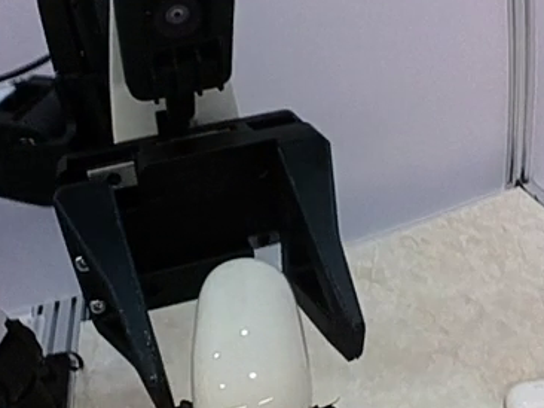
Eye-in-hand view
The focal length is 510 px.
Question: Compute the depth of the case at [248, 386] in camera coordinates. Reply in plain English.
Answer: Looks like 83 mm.

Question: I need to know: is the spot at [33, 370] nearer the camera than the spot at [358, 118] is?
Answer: yes

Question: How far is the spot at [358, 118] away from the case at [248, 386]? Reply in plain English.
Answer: Best guess: 625 mm.

